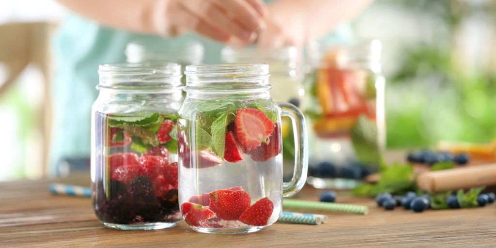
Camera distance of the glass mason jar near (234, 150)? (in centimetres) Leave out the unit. 56.7
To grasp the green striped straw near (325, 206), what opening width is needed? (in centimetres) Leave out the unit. 0.6
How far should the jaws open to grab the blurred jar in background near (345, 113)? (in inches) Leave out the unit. 3.0
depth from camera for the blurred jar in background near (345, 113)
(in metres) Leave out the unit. 0.792
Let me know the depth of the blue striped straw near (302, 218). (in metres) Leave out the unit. 0.630
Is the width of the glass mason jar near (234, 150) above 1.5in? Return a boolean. true
